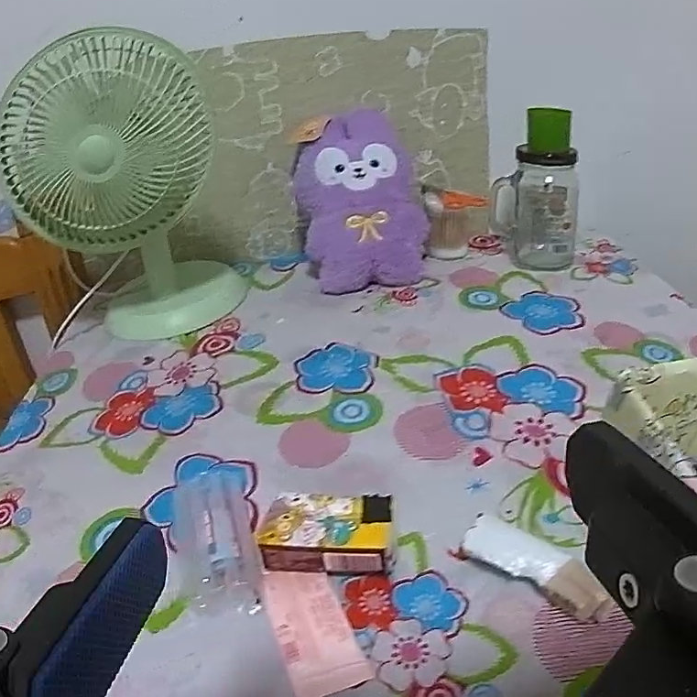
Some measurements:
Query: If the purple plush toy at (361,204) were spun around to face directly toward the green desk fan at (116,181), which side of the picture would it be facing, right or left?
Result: left
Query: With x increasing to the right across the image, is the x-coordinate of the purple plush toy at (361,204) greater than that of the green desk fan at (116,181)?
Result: yes
